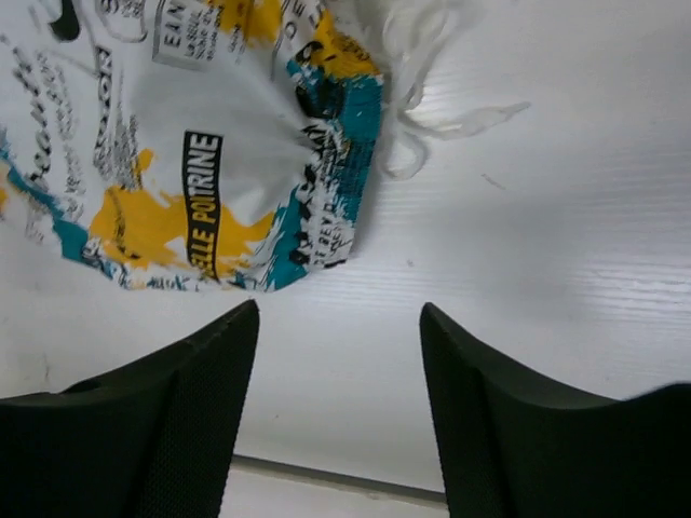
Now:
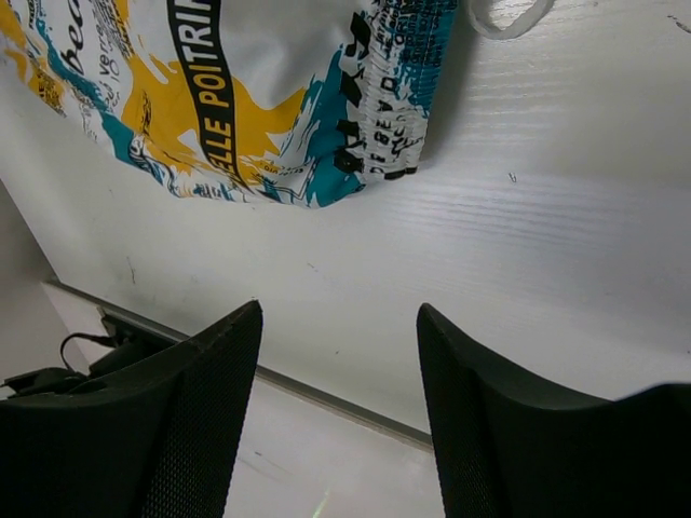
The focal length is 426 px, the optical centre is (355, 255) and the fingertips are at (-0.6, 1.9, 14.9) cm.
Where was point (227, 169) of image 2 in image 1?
[204, 267]
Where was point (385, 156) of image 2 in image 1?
[325, 252]
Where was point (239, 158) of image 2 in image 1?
[217, 258]
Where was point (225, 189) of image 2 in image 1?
[179, 280]
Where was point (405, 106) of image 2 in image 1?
[340, 221]
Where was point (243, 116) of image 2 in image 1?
[226, 228]
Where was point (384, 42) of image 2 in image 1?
[325, 182]
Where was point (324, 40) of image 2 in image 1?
[288, 182]
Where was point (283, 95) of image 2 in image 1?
[259, 216]
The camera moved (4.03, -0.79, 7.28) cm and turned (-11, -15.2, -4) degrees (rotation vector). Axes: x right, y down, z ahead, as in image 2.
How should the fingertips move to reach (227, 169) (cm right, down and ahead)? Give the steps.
In image 1: (204, 267)
Lens distortion: small
Corrected for the turn = (204, 267) rotated by (11, 15.2, 4) degrees = (324, 179)
Shift in x = 324 - 227 = 97 px
Pixels from centre = 324 - 355 = -31 px
Depth = (focal length * move right - pixels from centre * move ahead) / shift = (426 * 4.03 - (-31) * 7.28) / 97 = (1716.78 - (-225.68)) / 97 = 1942.46 / 97 = 20.0 cm
Right of the camera = (x - centre x) * depth / focal length = (227 - 355) * 20.0 / 426 = -6.0 cm
Down from the camera = (y - centre y) * depth / focal length = (169 - 255) * 20.0 / 426 = -4.0 cm
From the fingertips = (right, down, depth) - fingertips = (-6.0, -4.0, 20.0) - (-0.6, 1.9, 14.9) = (-5.4, -5.9, 5.1) cm
Between the fingers? no
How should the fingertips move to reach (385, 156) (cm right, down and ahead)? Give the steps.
In image 1: (325, 252)
Lens distortion: small
Corrected for the turn = (325, 252) rotated by (11, 15.2, 4) degrees = (443, 170)
Shift in x = 443 - 385 = 58 px
Pixels from centre = 443 - 355 = 88 px
Depth = (focal length * move right - pixels from centre * move ahead) / shift = (426 * 4.03 - 88 * 7.28) / 58 = (1716.78 - 640.64) / 58 = 1076.14 / 58 = 18.6 cm
Right of the camera = (x - centre x) * depth / focal length = (385 - 355) * 18.6 / 426 = 1.3 cm
Down from the camera = (y - centre y) * depth / focal length = (156 - 255) * 18.6 / 426 = -4.3 cm
From the fingertips = (right, down, depth) - fingertips = (1.3, -4.3, 18.6) - (-0.6, 1.9, 14.9) = (1.9, -6.2, 3.7) cm
Between the fingers? no
